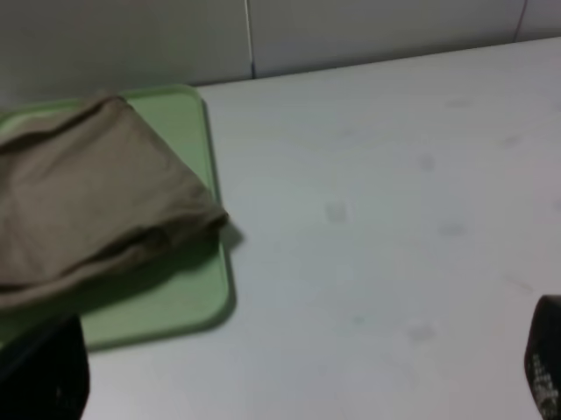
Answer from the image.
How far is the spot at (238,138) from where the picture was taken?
652 mm
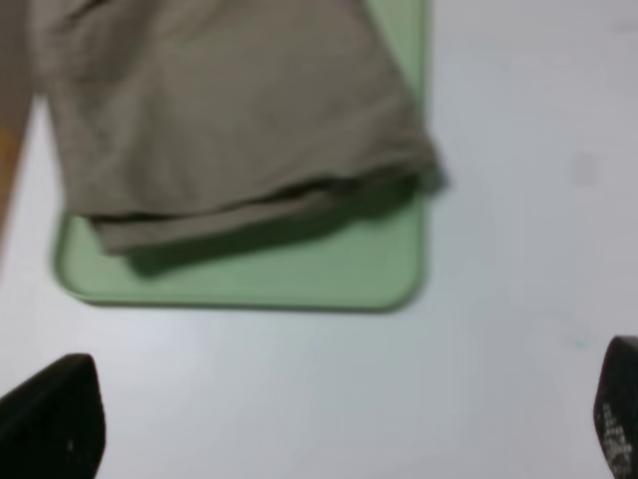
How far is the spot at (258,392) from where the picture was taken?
412 mm
